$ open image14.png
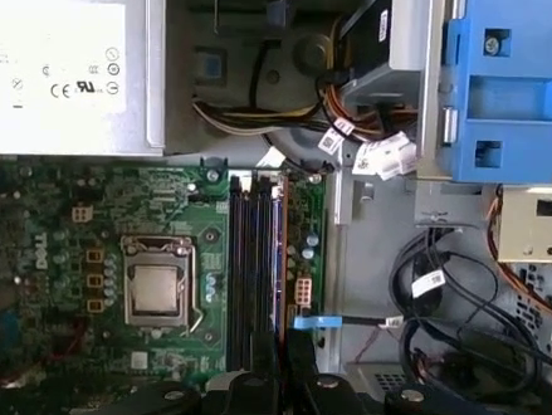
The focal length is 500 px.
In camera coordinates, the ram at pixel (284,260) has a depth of 35.6cm.
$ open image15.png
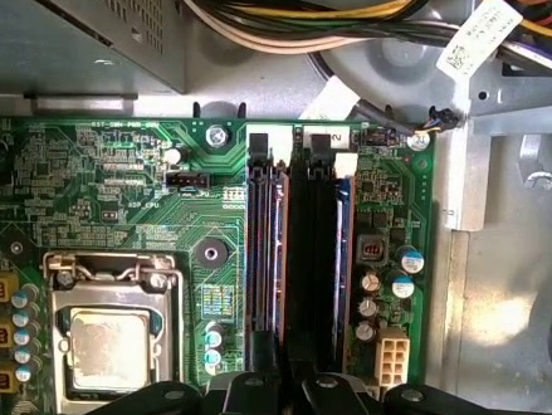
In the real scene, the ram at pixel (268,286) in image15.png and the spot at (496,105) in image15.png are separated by 10.6cm, point to point.
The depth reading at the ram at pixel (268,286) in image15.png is 17.3cm.
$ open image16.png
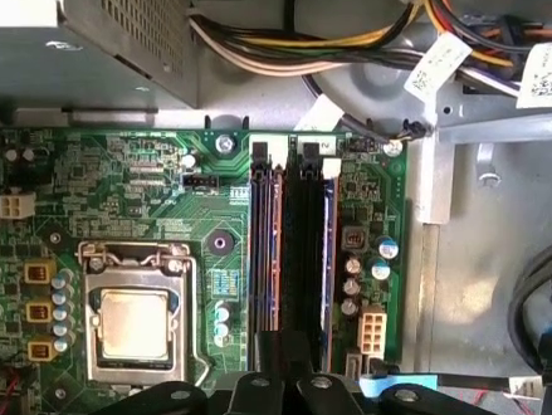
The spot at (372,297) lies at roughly 22.3cm from the camera.
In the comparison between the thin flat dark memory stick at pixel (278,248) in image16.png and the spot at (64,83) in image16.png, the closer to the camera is the spot at (64,83) in image16.png.
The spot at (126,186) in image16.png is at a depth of 21.7cm.
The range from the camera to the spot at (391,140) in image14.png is 24.2cm.
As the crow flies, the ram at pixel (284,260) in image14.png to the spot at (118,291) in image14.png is 12.2cm.
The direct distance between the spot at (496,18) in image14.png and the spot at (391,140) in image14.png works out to 6.8cm.
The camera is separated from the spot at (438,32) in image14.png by 20.2cm.
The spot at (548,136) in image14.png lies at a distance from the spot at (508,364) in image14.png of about 21.0cm.
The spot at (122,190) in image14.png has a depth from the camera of 34.6cm.
